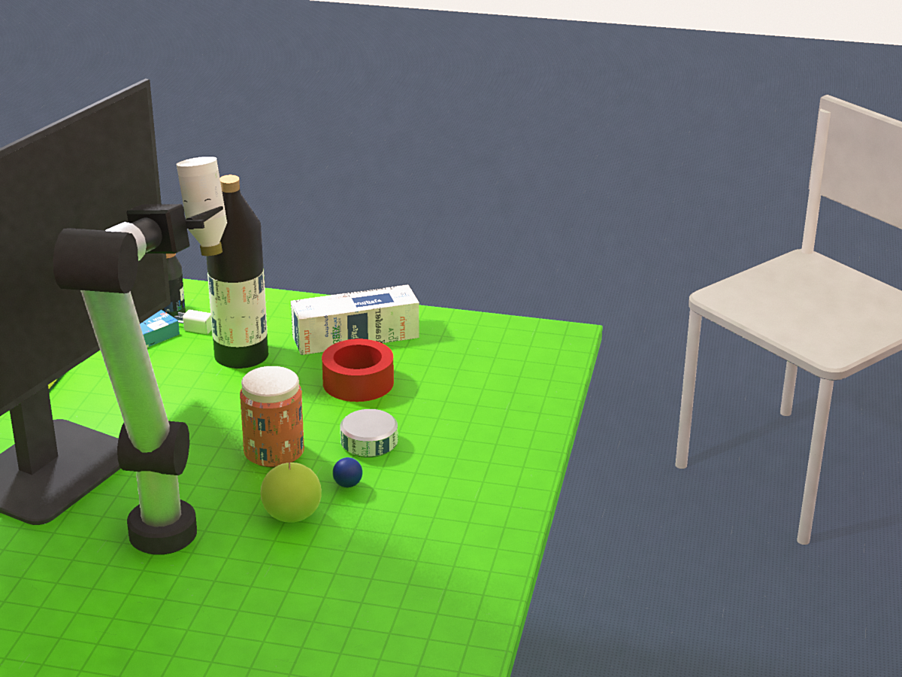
the plug at x=195, y=321 camera range - 259 centimeters.
the ball at x=347, y=472 depth from viewpoint - 220 centimeters.
Euclidean distance the plug at x=195, y=321 to the spot at pixel x=276, y=431 - 43 centimeters.
nearer to lens (the spot at pixel x=333, y=292 / the spot at pixel x=86, y=354) - The spot at pixel x=86, y=354.
camera depth of the can at x=369, y=432 - 229 centimeters.
farther object (the spot at pixel x=261, y=434 | the spot at pixel x=315, y=201) - The spot at pixel x=315, y=201.
